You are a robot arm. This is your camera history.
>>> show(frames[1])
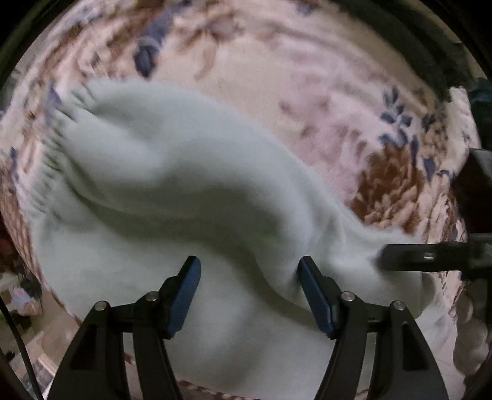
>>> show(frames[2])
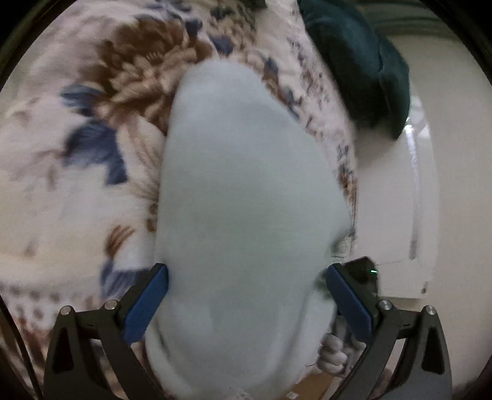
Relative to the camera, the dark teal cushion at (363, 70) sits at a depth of 17.6 inches.
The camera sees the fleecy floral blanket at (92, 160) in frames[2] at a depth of 3.7 inches.
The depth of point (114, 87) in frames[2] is 3.8 inches.
